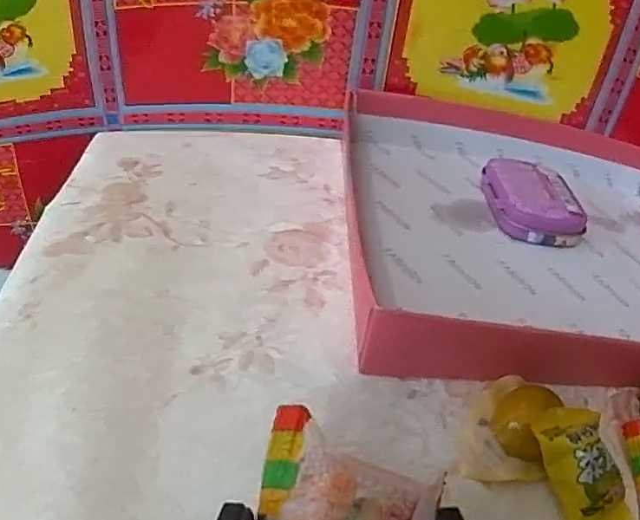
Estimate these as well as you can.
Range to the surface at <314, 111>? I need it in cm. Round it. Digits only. 31
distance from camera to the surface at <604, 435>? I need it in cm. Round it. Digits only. 17
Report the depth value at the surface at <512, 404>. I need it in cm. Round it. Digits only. 16
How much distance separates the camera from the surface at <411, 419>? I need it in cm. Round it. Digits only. 17
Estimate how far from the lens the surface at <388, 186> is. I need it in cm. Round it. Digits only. 27
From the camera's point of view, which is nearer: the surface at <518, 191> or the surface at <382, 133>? surface at <518, 191>
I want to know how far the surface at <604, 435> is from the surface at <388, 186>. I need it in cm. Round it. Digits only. 16
